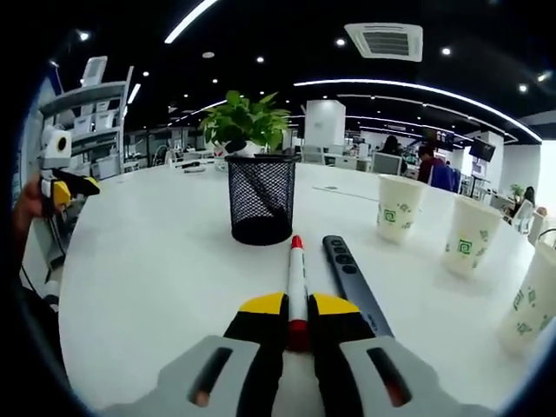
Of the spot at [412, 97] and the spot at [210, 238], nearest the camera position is the spot at [210, 238].
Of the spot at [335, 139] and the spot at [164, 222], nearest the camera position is the spot at [164, 222].
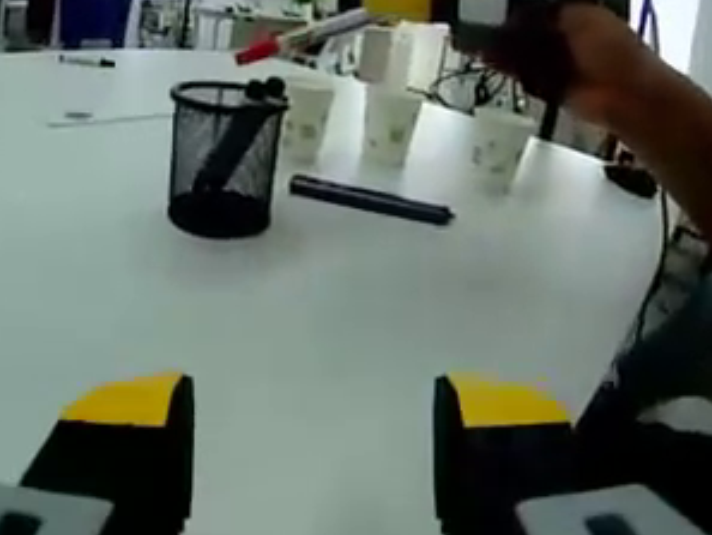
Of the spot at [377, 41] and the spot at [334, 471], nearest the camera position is the spot at [334, 471].
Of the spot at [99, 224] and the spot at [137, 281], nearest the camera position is the spot at [137, 281].
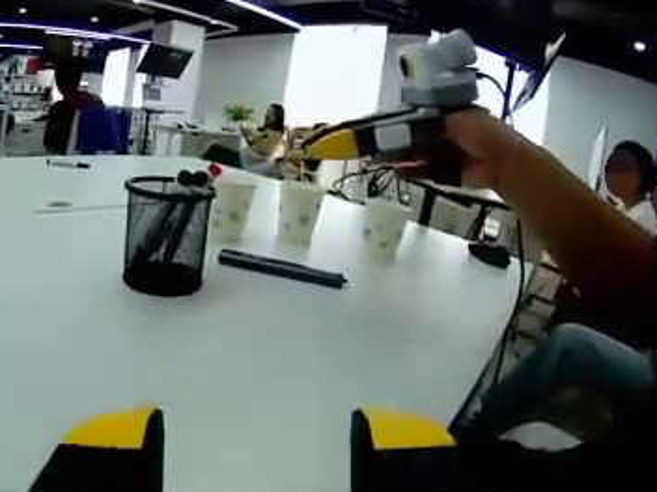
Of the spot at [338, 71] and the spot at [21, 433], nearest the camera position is the spot at [21, 433].
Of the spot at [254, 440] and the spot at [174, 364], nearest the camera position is the spot at [254, 440].
